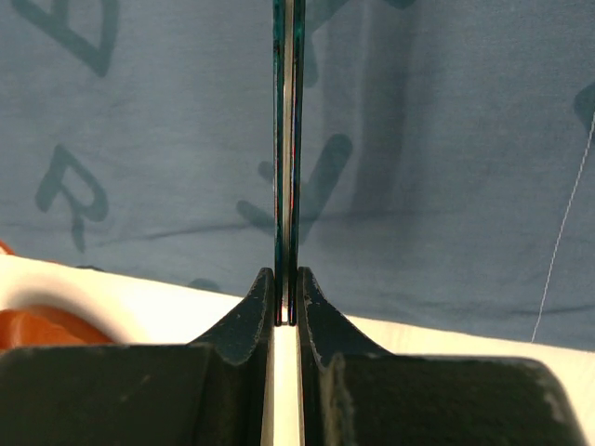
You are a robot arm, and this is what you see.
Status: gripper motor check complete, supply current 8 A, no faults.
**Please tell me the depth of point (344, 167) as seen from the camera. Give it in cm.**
Approximately 14.7 cm.

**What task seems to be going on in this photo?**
Possibly handling or folding a cloth

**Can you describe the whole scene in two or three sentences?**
A black gripper reaches in from the bottom, with two thin, shiny, teal-edged strips close together in the middle. Behind it, a grey-blue cloth with large dark letters covers most of a pale surface. A glossy orange object is partly visible at the lower left.

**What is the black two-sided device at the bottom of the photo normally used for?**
Gripping and holding objects

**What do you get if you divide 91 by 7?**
Dividing 91 by 7 gives 13.

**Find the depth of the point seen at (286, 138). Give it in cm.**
Approximately 10.6 cm.

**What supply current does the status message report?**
The reported supply current is 8 A.

